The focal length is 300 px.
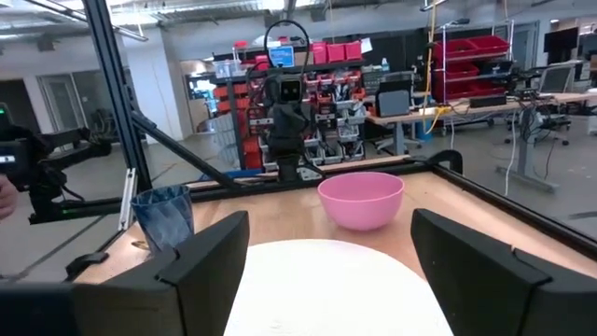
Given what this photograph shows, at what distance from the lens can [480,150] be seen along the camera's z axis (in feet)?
11.967

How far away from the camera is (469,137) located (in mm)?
4309

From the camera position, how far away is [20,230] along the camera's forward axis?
2.966 metres

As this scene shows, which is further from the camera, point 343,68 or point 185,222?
point 343,68

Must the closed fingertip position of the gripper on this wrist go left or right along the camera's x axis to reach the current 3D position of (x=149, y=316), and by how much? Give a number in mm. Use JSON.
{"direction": "left", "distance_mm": 35}

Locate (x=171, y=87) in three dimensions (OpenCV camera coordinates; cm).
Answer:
(-217.5, -140.2, 510.1)

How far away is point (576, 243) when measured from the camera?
400 millimetres

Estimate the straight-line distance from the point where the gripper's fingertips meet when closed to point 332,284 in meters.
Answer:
0.308

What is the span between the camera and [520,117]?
2695mm

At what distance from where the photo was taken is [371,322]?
319 mm

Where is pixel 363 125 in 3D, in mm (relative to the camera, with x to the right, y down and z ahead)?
(505, -353, 2398)

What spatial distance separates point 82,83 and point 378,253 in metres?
5.925

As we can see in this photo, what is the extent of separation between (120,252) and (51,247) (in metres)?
2.722

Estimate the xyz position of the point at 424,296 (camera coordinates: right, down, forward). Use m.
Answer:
(0.144, 0.145, 0.345)

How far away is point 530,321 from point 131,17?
588.6 cm

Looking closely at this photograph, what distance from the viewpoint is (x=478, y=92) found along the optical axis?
373.3cm

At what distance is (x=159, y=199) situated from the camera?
0.512m

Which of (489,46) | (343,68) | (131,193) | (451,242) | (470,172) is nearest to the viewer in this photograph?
(451,242)

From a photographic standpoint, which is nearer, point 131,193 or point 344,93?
point 131,193

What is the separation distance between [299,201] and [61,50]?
5882mm

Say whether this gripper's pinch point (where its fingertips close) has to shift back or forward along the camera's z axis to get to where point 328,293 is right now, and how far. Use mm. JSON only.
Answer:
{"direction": "forward", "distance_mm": 264}

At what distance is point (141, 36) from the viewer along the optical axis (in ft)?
16.015

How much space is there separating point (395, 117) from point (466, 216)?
1.933 metres

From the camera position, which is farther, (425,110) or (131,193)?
(425,110)

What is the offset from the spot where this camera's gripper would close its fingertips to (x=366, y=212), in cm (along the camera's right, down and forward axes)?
(9.3, 4.7, 36.2)

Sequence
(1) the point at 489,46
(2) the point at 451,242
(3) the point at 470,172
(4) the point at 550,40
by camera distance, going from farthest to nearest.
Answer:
(4) the point at 550,40, (1) the point at 489,46, (3) the point at 470,172, (2) the point at 451,242

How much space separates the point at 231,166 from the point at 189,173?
3.615ft
